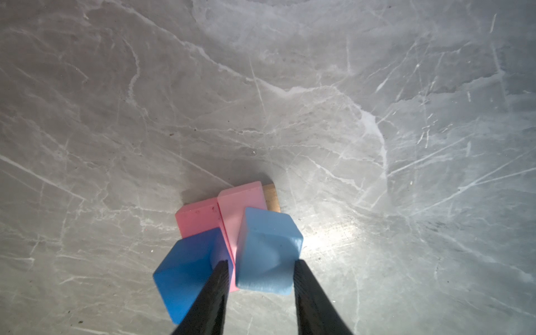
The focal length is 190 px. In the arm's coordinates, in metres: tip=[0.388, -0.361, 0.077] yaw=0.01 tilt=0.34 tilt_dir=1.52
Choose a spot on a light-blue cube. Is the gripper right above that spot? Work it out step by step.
Light-blue cube: at (268, 249)
Going straight down, the gripper lands at: (259, 272)
Error right in the image: about 0.005 m
Error up in the image: about 0.013 m
Image right, in the arm's axes = (cos(yaw), sin(yaw)) = (cos(0.01), sin(0.01)) = (1.000, 0.010)
Image up, in the arm's axes = (-sin(yaw), cos(yaw)) = (-0.010, 1.000)
Move = error right * image right + error up * image up = 0.005 * (1.000, 0.010) + 0.013 * (-0.010, 1.000) = (0.005, 0.013) m
New position = tip + move = (0.388, -0.361) + (0.005, 0.013) = (0.393, -0.348) m
Distance to move = sqrt(0.005^2 + 0.013^2) = 0.014 m
Lined up (within 0.02 m)? 0.014 < 0.02, so yes
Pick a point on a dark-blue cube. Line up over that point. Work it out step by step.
Dark-blue cube: at (188, 275)
Going straight down, the gripper lands at: (259, 272)
Error right in the image: about -0.034 m
Error up in the image: about -0.001 m
Image right, in the arm's axes = (cos(yaw), sin(yaw)) = (cos(0.01), sin(0.01)) = (1.000, 0.010)
Image up, in the arm's axes = (-sin(yaw), cos(yaw)) = (-0.010, 1.000)
Move = error right * image right + error up * image up = -0.034 * (1.000, 0.010) + (-0.001) * (-0.010, 1.000) = (-0.034, -0.001) m
New position = tip + move = (0.388, -0.361) + (-0.034, -0.001) = (0.354, -0.362) m
Distance to move = sqrt((-0.034)^2 + (-0.001)^2) = 0.034 m
Lined up to begin with (within 0.02 m)? 0.034 >= 0.02, so no
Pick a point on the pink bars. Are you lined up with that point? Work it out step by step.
Pink bars: at (200, 215)
Going straight down, the gripper lands at: (259, 272)
Error right in the image: about -0.037 m
Error up in the image: about 0.016 m
Image right, in the arm's axes = (cos(yaw), sin(yaw)) = (cos(0.01), sin(0.01)) = (1.000, 0.010)
Image up, in the arm's axes = (-sin(yaw), cos(yaw)) = (-0.010, 1.000)
Move = error right * image right + error up * image up = -0.037 * (1.000, 0.010) + 0.016 * (-0.010, 1.000) = (-0.037, 0.016) m
New position = tip + move = (0.388, -0.361) + (-0.037, 0.016) = (0.351, -0.345) m
Distance to move = sqrt((-0.037)^2 + 0.016^2) = 0.040 m
Lined up (within 0.02 m)? 0.040 >= 0.02, so no
